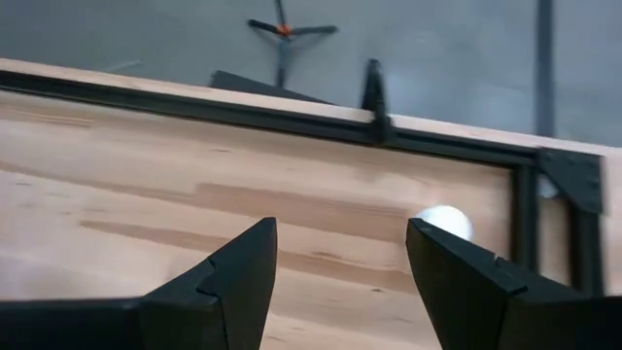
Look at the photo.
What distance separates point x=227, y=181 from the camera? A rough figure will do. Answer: Maybe 35 centimeters.
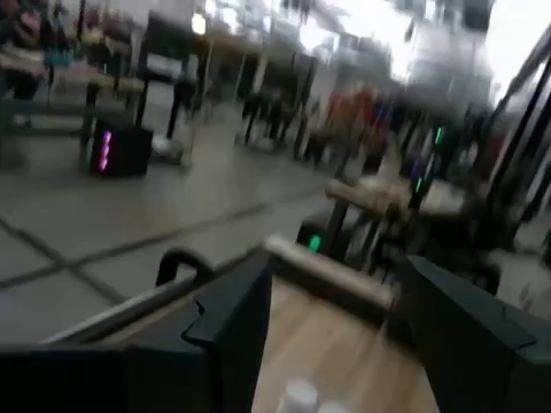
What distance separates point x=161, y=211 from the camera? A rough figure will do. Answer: Maybe 317 centimeters.
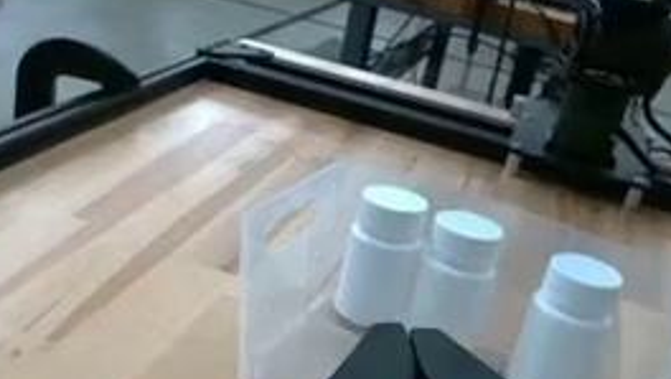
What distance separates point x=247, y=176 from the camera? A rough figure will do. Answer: Maybe 63 centimeters.
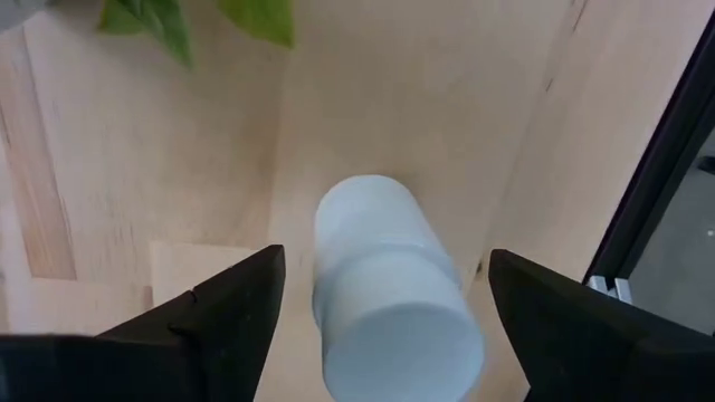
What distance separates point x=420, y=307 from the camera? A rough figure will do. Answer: Maybe 8 centimeters.
